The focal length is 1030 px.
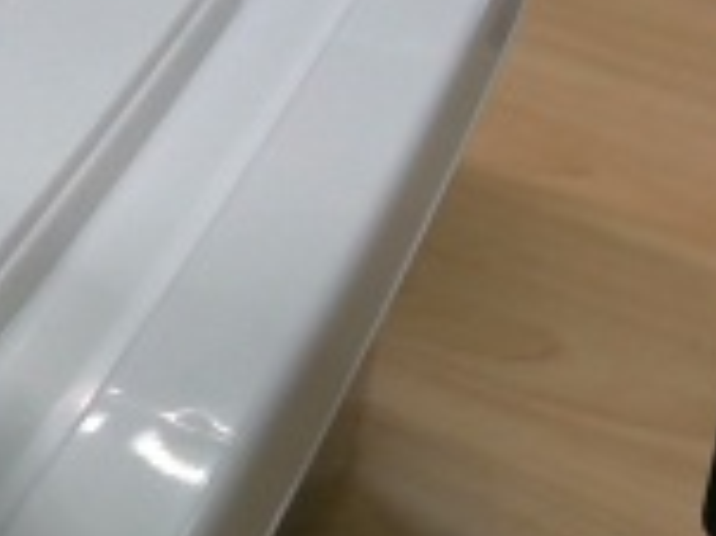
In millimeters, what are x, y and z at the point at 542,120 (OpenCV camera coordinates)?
(54, -44, 324)

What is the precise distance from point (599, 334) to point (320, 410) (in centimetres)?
17.3

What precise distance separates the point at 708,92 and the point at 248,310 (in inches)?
10.27

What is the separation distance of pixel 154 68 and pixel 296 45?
0.020 metres

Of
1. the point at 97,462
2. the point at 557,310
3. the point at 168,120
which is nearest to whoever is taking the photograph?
the point at 97,462

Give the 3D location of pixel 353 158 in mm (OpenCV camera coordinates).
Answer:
(-1, -12, 119)

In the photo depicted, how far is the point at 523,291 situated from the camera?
0.917ft

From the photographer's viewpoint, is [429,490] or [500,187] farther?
[500,187]

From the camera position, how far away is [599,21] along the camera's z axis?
0.358 metres

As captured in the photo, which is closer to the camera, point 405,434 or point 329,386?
point 329,386

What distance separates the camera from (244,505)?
0.099 meters

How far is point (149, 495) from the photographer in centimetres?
9.5

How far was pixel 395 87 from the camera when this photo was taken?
0.125m

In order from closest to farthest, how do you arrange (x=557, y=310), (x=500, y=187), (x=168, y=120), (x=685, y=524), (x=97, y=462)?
(x=97, y=462) < (x=168, y=120) < (x=685, y=524) < (x=557, y=310) < (x=500, y=187)

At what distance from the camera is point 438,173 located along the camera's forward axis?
0.127m

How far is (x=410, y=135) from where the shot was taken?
121 millimetres

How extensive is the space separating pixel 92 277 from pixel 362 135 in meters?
0.037

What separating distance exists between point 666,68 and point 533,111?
4.6 centimetres

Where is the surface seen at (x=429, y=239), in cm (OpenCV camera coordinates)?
(1.8, -0.8, 29.2)

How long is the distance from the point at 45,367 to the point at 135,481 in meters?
0.014

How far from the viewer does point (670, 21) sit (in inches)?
14.06

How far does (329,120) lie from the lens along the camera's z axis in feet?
0.402

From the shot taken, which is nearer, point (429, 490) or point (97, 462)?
point (97, 462)
